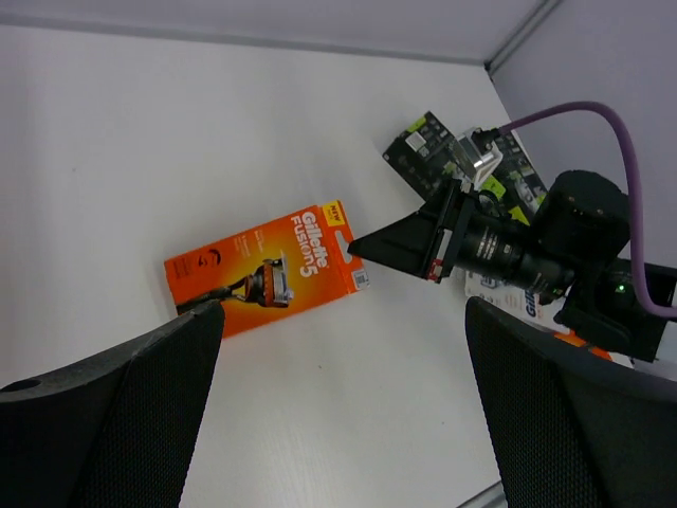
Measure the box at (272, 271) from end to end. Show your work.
Physical size ≈ 18.9 cm
Edges: (177, 307), (347, 243)
Apparent size = sqrt((347 - 177)^2 + (307 - 243)^2) = 182 px
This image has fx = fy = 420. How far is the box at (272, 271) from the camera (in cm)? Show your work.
Distance = focal length * physical size / apparent size = 420 * 18.9 / 182 = 43.6 cm
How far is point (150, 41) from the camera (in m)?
0.568
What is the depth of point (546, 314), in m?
0.646
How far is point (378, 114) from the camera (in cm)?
69.3
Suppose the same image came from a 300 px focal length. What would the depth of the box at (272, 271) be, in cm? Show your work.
Distance = focal length * physical size / apparent size = 300 * 18.9 / 182 = 31.2 cm
